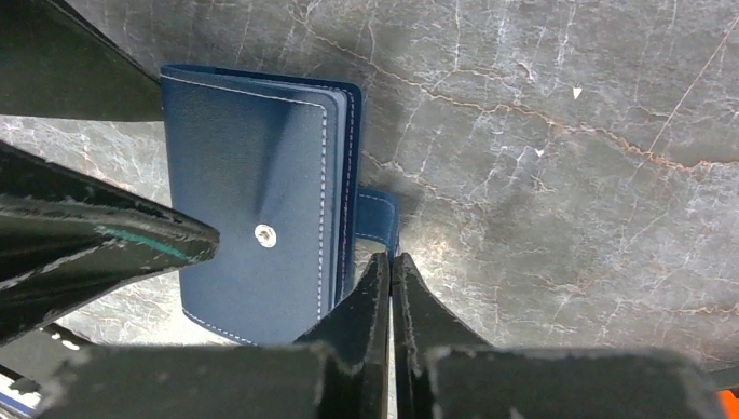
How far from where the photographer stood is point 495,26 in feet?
0.509

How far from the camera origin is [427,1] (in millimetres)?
157

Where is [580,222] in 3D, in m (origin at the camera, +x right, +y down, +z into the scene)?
(0.080, 0.005, 0.172)

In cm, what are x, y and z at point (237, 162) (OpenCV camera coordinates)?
(-4.4, -1.6, 16.0)

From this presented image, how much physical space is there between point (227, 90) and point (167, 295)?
0.119 metres

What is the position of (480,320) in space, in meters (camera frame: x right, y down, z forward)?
(0.047, 0.047, 0.195)

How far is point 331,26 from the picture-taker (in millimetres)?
167

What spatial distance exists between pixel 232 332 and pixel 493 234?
11.2 centimetres

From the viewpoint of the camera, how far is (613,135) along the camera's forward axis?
159mm

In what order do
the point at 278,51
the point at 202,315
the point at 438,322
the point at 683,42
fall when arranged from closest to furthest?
1. the point at 438,322
2. the point at 683,42
3. the point at 278,51
4. the point at 202,315

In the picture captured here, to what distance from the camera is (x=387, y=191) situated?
0.604 feet

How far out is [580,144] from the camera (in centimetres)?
16.2

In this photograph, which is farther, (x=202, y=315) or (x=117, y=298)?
(x=117, y=298)

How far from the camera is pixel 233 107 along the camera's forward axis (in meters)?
0.153

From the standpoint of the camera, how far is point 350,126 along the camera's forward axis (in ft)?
0.481

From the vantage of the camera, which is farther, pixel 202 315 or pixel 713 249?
pixel 202 315

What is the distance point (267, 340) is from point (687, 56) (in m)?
0.179

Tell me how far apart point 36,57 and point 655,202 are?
212mm

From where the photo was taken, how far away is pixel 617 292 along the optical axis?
17.8 cm

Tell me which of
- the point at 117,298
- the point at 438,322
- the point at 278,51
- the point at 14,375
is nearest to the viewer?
the point at 438,322

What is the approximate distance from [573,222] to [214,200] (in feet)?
0.437

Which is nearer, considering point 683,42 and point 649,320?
point 683,42

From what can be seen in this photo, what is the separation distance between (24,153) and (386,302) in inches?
3.24
